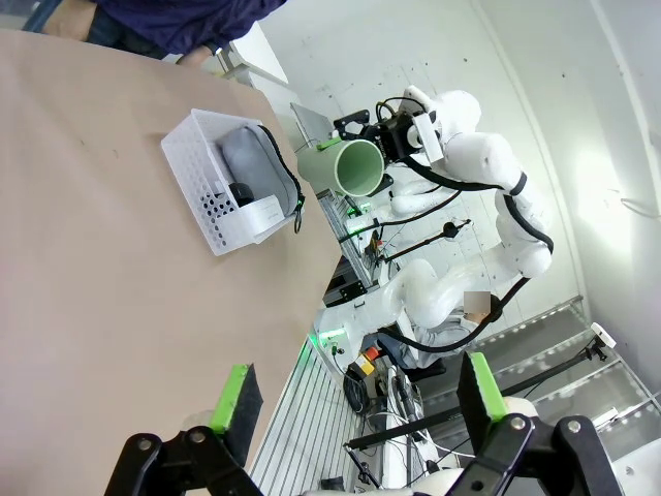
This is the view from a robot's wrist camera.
What's the distance from my viewpoint to the basket at 201,197?
=> 509 mm.
Taking depth into account, what's the distance between the grey pouch at 247,164 and the basket at 201,197?
=> 190 mm.
Can you tell how far the grey pouch at 247,164 is from the camera?
=> 676 mm.
What depth would a depth sensor at the camera report for the surface at 434,75?
=> 2697 mm.
